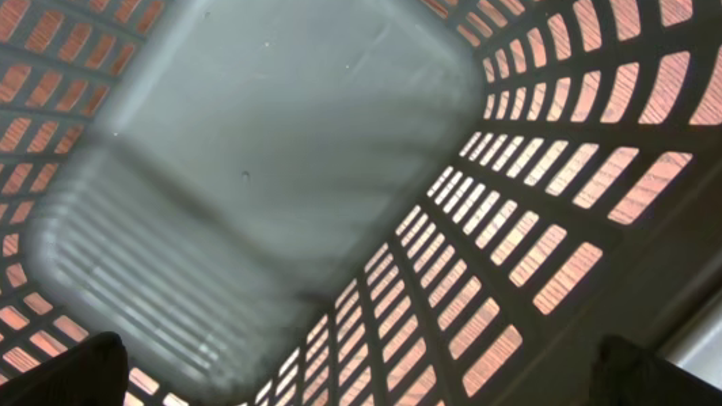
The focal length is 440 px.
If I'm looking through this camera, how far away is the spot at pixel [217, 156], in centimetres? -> 34.5 cm
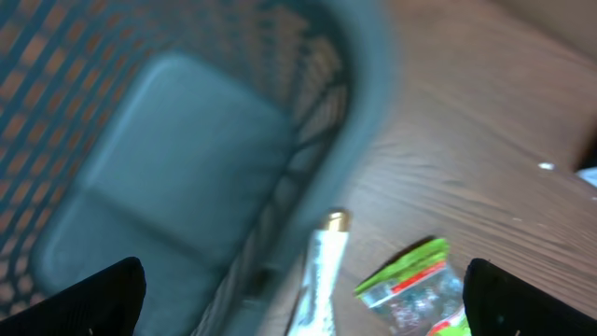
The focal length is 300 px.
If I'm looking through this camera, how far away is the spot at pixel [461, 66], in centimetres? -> 44.3 cm
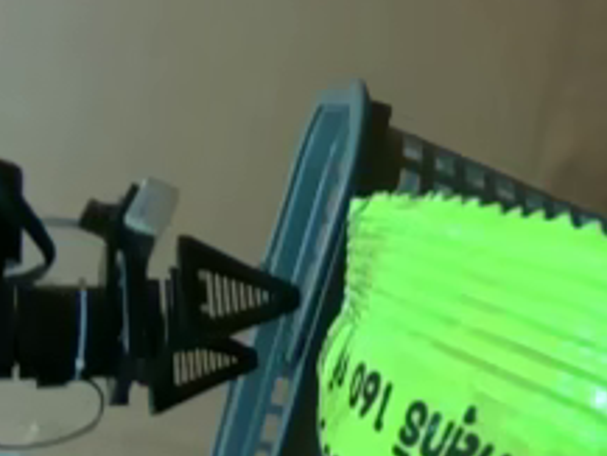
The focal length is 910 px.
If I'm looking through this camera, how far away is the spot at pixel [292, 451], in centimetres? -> 56.4 cm
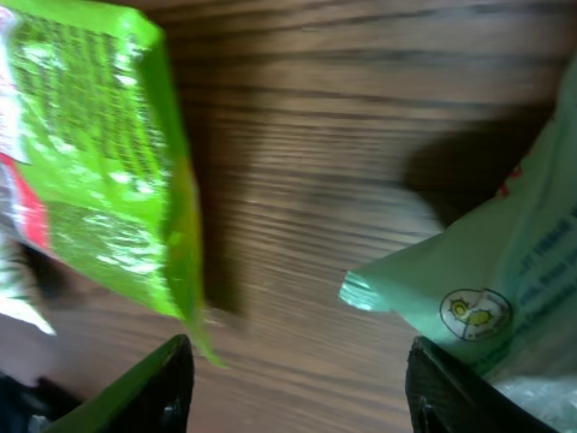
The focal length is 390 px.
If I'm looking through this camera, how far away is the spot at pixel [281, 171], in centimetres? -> 12.9 cm
